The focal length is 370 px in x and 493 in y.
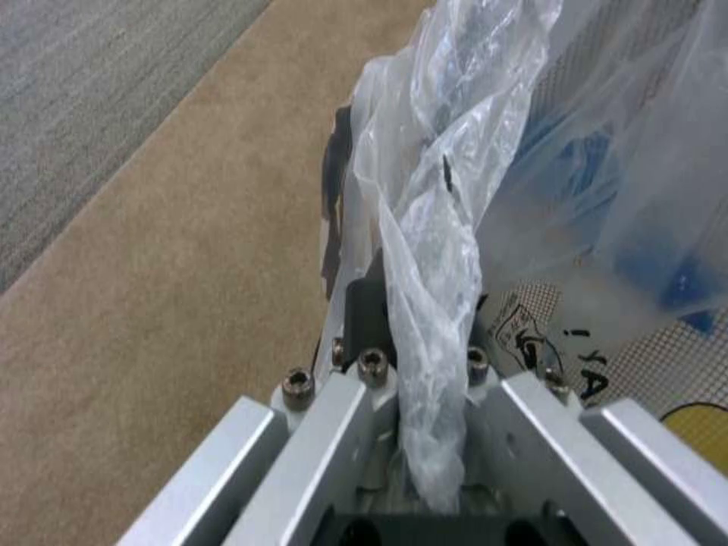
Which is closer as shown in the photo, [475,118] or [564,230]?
[475,118]

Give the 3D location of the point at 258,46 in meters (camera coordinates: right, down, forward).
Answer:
(-0.225, -0.357, 0.764)

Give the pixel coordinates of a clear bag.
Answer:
(428, 243)

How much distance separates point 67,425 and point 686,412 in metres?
0.53

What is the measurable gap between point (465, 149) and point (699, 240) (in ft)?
0.49

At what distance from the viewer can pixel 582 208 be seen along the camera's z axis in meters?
0.20

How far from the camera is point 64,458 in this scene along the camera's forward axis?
0.38 meters

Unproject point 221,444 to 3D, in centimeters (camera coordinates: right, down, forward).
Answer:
(-2.9, 2.5, 7.4)

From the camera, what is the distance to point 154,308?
1.530ft

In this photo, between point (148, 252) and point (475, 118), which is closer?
point (475, 118)

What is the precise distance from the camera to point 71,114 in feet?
2.01

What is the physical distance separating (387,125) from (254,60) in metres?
0.71

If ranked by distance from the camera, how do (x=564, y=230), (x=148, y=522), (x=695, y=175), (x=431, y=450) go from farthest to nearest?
(x=564, y=230) > (x=695, y=175) > (x=431, y=450) > (x=148, y=522)

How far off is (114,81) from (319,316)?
0.53m

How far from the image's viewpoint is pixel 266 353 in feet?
1.50

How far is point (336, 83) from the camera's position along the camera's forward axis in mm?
736

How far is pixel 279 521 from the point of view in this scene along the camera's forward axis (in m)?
0.06

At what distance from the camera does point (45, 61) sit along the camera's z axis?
66.6 centimetres
